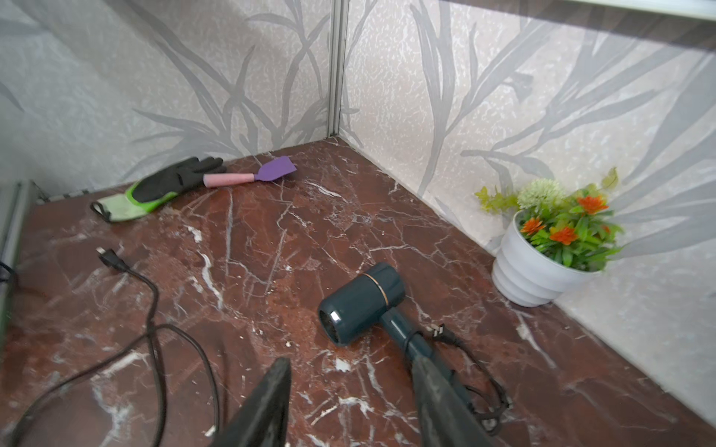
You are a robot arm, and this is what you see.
The camera is separated from pixel (100, 149) by 55.0 centimetres.
Given pixel (554, 177) and the smaller teal dryer at (362, 304), the farther one from the lens is pixel (554, 177).
The distance from pixel (629, 14) to the smaller teal dryer at (362, 304) is 47.4 centimetres.
Measured from the camera, pixel (413, 149) is 63.5 centimetres away.
